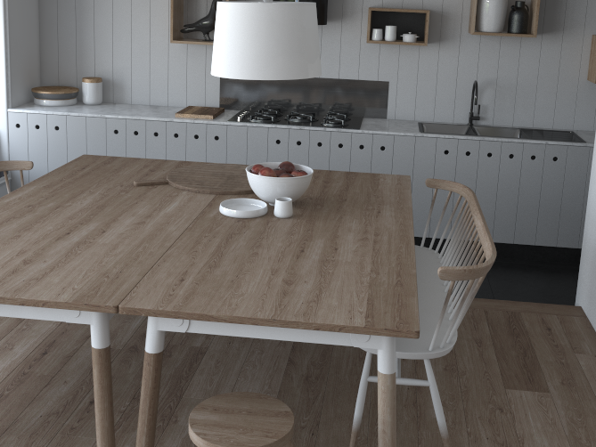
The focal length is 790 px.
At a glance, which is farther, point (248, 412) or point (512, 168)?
point (512, 168)

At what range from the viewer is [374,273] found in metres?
2.85

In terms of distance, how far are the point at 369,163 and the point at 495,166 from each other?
35.6 inches

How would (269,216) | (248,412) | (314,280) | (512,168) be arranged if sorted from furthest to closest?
(512,168)
(269,216)
(314,280)
(248,412)

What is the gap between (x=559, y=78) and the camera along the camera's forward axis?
232 inches

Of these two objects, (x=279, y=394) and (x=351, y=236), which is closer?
(x=351, y=236)

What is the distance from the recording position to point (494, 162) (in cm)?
558

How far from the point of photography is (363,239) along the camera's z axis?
3213 mm

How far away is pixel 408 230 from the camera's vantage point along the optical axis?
3.36 metres

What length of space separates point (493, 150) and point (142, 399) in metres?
3.65

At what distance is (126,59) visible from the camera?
20.6 ft

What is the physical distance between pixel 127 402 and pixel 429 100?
3608 mm

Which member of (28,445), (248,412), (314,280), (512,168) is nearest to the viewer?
(248,412)

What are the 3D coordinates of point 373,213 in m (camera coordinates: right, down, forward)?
(0.35, -0.05, 3.59)

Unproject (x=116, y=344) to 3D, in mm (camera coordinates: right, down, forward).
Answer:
(-883, 583, 3934)

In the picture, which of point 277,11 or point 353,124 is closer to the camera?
point 277,11

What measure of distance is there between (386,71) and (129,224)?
3.30m

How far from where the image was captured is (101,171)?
13.7ft

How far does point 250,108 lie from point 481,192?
194 cm

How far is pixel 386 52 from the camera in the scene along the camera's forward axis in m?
6.00

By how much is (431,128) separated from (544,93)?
2.97ft

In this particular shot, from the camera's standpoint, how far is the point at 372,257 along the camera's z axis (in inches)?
119

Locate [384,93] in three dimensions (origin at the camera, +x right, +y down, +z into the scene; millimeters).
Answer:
(676, -1023, 6097)
